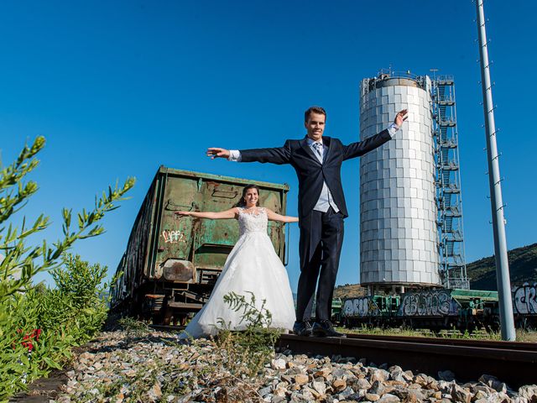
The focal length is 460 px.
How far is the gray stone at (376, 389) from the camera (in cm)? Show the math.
Opposite edges: (369, 388), (384, 392)
Real size: about 8.3 cm
Apparent size = sqrt((384 - 369)^2 + (392 - 388)^2) = 16 px
Distance = focal length * real size / apparent size = 460 * 8.3 / 16 = 238.6 cm
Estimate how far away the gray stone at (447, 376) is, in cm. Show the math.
Opposite edges: (437, 376), (454, 376)
Real size: about 10.8 cm
Apparent size = 454 - 437 = 17 px
Distance = focal length * real size / apparent size = 460 * 10.8 / 17 = 292.2 cm
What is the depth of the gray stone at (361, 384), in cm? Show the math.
Opposite edges: (353, 384), (371, 384)
Real size: about 10.2 cm
Apparent size = 371 - 353 = 18 px
Distance = focal length * real size / apparent size = 460 * 10.2 / 18 = 260.7 cm
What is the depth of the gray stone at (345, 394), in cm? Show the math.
Opposite edges: (339, 399), (352, 389)
Real size: about 9.1 cm
Apparent size = sqrt((352 - 339)^2 + (399 - 389)^2) = 16 px
Distance = focal length * real size / apparent size = 460 * 9.1 / 16 = 261.6 cm
